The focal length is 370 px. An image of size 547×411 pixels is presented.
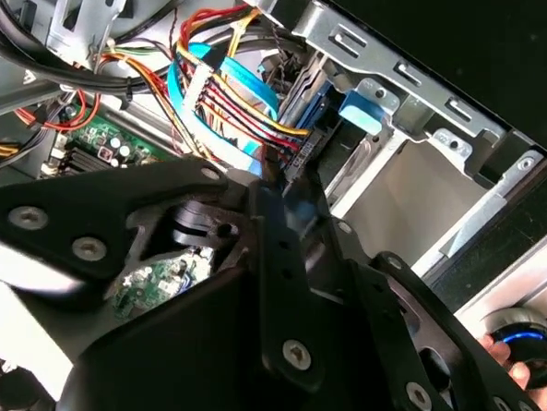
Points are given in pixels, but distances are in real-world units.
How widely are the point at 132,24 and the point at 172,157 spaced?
0.107 meters

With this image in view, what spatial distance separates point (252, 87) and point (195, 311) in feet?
0.455

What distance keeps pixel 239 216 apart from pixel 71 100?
0.238 m

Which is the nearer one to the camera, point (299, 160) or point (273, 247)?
point (273, 247)

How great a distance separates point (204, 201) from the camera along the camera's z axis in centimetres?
10.7

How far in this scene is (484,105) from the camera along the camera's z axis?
121mm

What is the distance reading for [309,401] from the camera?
0.063m

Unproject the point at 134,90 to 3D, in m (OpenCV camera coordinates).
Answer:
(-0.094, -0.077, 0.243)

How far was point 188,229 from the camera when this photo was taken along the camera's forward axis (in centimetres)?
10.8

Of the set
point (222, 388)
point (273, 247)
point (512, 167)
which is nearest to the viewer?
point (222, 388)

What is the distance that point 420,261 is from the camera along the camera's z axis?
160 mm

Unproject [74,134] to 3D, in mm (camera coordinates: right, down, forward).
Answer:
(-170, -61, 306)

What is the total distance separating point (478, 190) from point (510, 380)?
81 millimetres

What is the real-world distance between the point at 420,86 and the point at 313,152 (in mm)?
48

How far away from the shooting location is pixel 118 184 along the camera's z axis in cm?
8.7

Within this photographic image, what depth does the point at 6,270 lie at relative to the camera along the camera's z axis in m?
0.063

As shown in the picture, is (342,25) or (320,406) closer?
(320,406)

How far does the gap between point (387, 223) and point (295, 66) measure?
12.6 cm

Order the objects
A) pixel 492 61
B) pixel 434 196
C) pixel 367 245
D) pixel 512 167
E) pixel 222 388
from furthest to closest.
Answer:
pixel 367 245, pixel 434 196, pixel 512 167, pixel 492 61, pixel 222 388

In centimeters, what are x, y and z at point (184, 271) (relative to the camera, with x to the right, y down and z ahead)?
(-9.0, 6.7, 36.8)

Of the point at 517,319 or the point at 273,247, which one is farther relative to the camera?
the point at 517,319

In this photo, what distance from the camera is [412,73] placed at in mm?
123

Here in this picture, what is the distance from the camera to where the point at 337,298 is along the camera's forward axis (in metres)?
0.093
